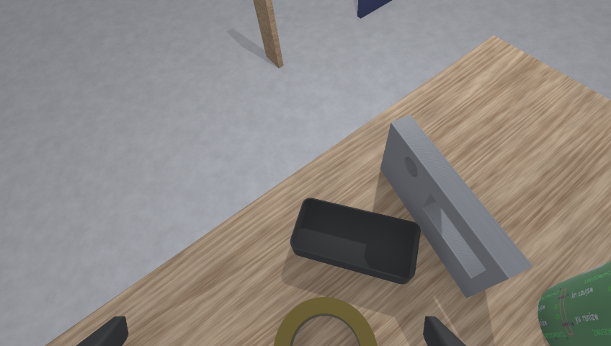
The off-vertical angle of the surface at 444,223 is 90 deg.
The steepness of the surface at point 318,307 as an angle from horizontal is 0 deg.
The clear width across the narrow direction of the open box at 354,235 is 0.068 meters.
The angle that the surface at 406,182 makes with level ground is 90 deg.
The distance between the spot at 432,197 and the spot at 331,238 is 0.136 meters.
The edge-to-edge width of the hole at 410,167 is 0.026 meters.
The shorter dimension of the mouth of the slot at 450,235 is 0.040 meters.
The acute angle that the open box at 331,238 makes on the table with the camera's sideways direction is 17 deg.
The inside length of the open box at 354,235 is 0.147 meters.
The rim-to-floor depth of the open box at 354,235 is 0.026 meters.
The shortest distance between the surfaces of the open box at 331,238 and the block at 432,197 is 0.010 meters.
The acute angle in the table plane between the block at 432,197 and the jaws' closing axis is 66 deg.
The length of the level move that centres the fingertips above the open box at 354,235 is 0.130 meters.
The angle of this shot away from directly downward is 30 deg.
